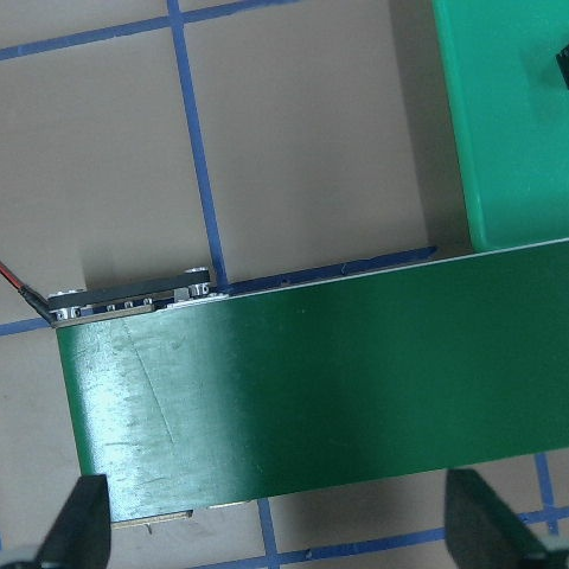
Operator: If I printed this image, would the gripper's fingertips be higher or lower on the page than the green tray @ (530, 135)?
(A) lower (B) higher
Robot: A
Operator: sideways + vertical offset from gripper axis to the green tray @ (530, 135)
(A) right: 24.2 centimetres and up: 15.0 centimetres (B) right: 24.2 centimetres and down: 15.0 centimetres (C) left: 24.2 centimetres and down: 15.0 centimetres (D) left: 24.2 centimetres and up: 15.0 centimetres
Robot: A
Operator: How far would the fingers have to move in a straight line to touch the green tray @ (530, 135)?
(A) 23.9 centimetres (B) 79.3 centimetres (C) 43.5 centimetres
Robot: C
